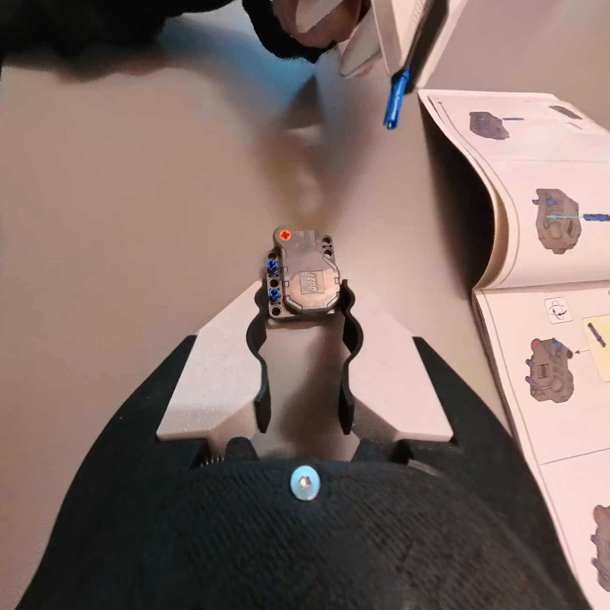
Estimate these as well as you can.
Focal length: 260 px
front-most of the tan table @ (132,198), the blue pin @ (394,102)	blue pin
range delta the point at (146,31) minus the point at (3,278) (centimeters)	4
the open instruction booklet @ (541,264) distance from viewpoint (centimeters)	14
depth reading for the lego block @ (305,274) (centimeters)	13
the point at (352,57) camera depth (centimeters)	13
the point at (536,177) distance from lens (centimeters)	15
the point at (121,433) z-depth (centimeters)	6
spatial distance the open instruction booklet @ (541,264) to the point at (3,278) (centimeters)	30
